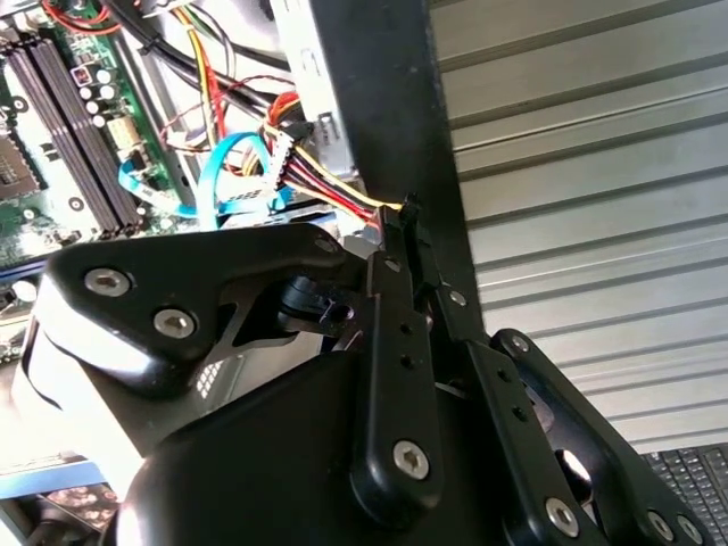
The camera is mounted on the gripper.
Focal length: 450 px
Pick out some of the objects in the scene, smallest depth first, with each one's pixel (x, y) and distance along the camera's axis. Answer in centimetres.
- blue cable: [207, 209], 18.2 cm
- blue cable: [126, 179], 28.3 cm
- green circuit board: [44, 208], 34.5 cm
- black computer keyboard: [698, 476], 56.5 cm

